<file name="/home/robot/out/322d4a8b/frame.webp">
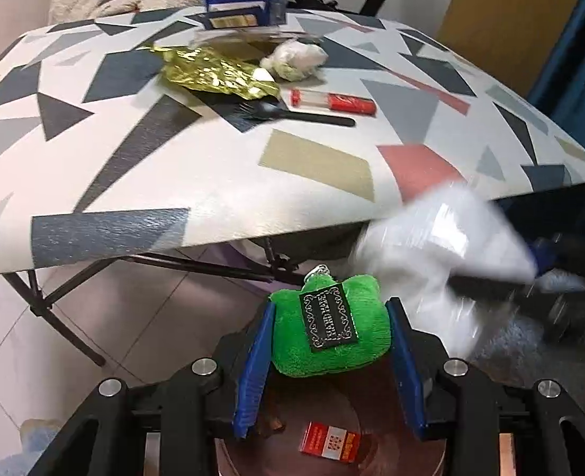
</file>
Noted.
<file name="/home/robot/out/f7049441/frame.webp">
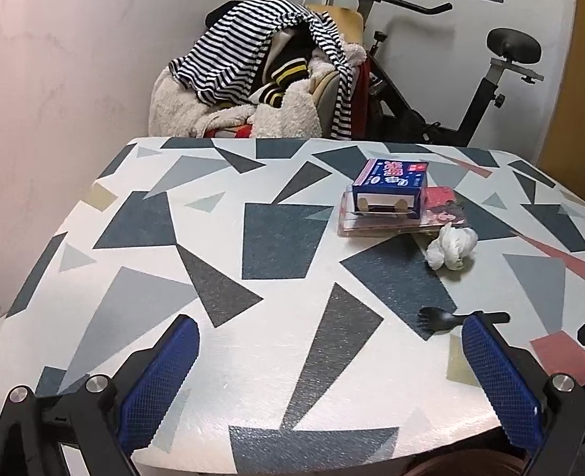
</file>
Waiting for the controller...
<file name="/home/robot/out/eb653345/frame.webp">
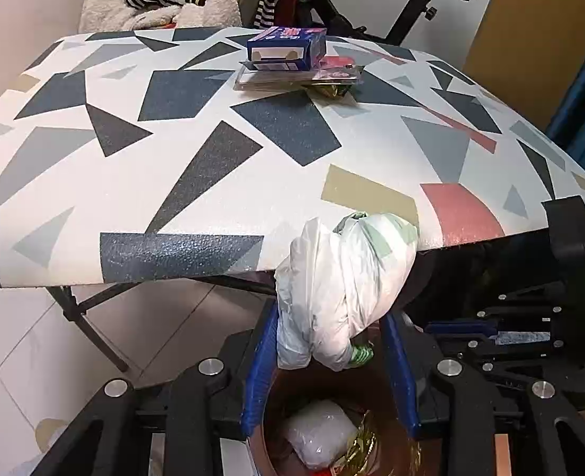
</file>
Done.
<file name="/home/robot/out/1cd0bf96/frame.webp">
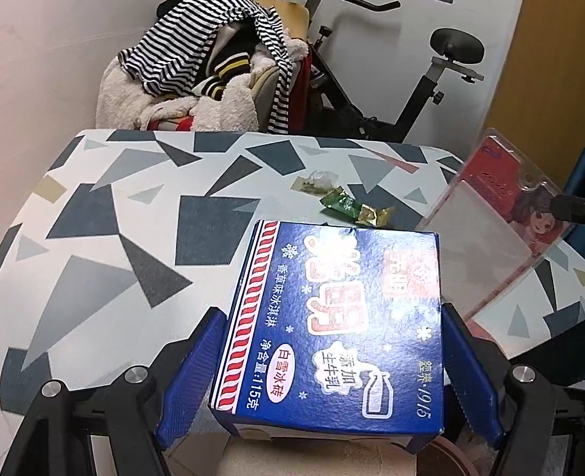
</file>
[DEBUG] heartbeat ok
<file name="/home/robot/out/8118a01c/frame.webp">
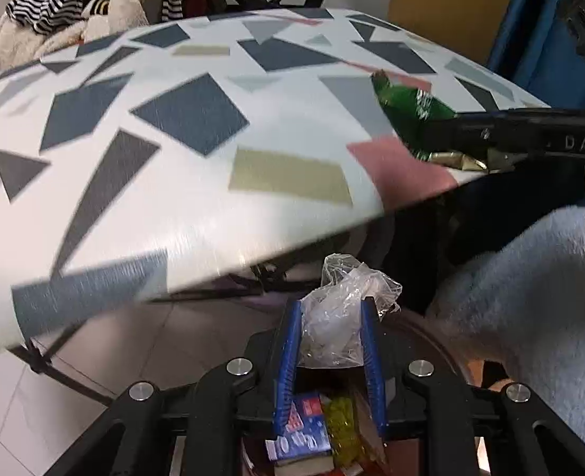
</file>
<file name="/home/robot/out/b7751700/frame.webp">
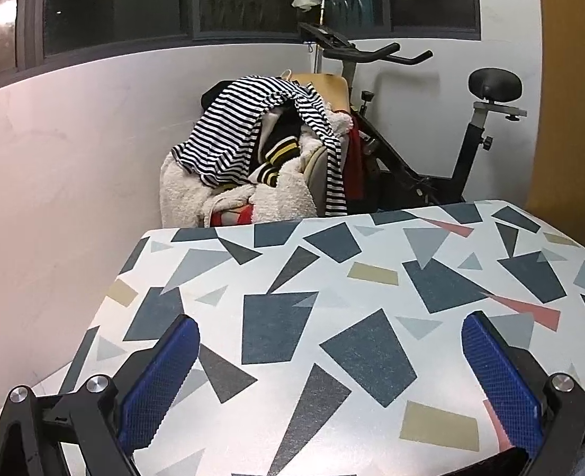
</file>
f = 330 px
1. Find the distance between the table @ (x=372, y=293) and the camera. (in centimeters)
Maybe 49.1 centimeters.
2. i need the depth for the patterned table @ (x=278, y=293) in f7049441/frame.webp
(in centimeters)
Maybe 30.6 centimeters.
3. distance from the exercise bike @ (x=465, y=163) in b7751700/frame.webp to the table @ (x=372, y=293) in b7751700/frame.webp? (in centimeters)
Around 83.9 centimeters.
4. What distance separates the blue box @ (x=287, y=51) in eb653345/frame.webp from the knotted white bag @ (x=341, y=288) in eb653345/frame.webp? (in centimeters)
Looks like 32.0 centimeters.
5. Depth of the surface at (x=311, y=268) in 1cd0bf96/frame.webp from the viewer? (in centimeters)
12.6 centimeters or so.
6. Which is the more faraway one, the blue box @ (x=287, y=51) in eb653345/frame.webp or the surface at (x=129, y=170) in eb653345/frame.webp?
That's the blue box @ (x=287, y=51) in eb653345/frame.webp.
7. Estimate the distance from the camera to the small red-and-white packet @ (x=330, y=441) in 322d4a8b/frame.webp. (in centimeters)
Its depth is about 44.8 centimeters.
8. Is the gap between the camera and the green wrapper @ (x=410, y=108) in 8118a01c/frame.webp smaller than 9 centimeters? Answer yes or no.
no
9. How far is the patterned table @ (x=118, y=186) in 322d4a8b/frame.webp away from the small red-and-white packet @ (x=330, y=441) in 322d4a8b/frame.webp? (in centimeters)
roughly 47.0 centimeters
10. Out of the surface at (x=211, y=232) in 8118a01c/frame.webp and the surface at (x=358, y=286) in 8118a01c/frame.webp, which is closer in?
Pretty sure it's the surface at (x=358, y=286) in 8118a01c/frame.webp.
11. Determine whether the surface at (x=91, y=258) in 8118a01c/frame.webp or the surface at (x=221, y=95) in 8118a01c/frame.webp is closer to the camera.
The surface at (x=91, y=258) in 8118a01c/frame.webp is in front.
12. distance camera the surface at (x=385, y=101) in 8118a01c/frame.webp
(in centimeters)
16.6 centimeters.
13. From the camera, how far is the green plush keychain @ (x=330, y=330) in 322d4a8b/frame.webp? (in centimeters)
That's 10.8 centimeters.
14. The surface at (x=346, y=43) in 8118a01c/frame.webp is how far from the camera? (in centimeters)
44.5 centimeters, roughly.
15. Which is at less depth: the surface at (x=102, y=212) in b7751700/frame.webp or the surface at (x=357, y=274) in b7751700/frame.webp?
Should be the surface at (x=357, y=274) in b7751700/frame.webp.
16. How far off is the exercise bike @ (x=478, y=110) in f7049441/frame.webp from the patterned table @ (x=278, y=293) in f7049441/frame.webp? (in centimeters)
Estimated: 104.6 centimeters.
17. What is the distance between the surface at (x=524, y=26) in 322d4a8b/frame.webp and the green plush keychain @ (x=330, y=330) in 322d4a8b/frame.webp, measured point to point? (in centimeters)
roughly 85.6 centimeters
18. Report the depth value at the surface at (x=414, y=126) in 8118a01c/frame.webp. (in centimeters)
17.0 centimeters.
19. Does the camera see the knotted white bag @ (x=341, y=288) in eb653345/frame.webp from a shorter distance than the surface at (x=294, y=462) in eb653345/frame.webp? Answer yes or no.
yes
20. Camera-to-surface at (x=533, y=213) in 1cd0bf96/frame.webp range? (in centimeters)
I'd say 20.2 centimeters.
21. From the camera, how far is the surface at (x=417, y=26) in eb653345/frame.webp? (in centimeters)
It's 110.7 centimeters away.
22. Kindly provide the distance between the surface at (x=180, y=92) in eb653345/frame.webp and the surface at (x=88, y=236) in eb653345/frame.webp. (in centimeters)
I'd say 22.6 centimeters.
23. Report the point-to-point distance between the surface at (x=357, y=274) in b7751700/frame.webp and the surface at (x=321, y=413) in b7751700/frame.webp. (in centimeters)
Straight line: 27.0 centimeters.
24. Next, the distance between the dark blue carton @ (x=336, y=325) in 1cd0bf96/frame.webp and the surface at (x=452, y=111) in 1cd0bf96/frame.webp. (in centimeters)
It comes to 142.4 centimeters.
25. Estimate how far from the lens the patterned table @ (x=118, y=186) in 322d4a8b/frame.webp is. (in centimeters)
The camera is 19.9 centimeters from the patterned table @ (x=118, y=186) in 322d4a8b/frame.webp.
